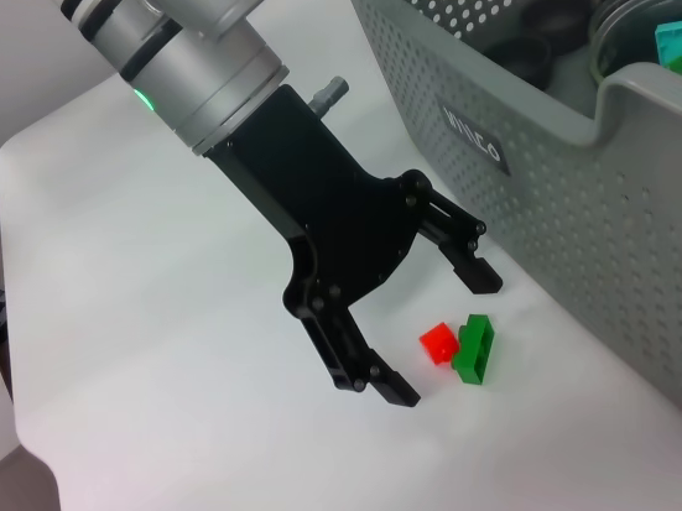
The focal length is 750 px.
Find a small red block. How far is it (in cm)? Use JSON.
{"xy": [438, 344], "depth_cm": 37.1}
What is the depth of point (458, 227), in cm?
34.5
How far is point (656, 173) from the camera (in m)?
0.206
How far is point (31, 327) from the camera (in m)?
0.540
